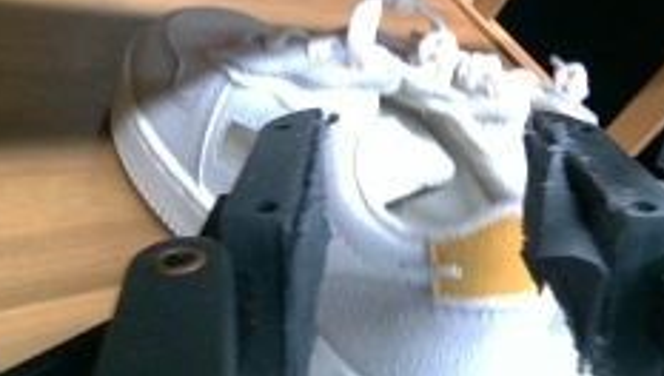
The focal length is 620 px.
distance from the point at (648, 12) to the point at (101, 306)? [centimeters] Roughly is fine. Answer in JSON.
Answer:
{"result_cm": 113}
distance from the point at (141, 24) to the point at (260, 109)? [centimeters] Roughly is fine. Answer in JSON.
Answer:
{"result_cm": 11}
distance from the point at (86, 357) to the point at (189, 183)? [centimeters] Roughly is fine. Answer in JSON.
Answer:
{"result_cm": 10}
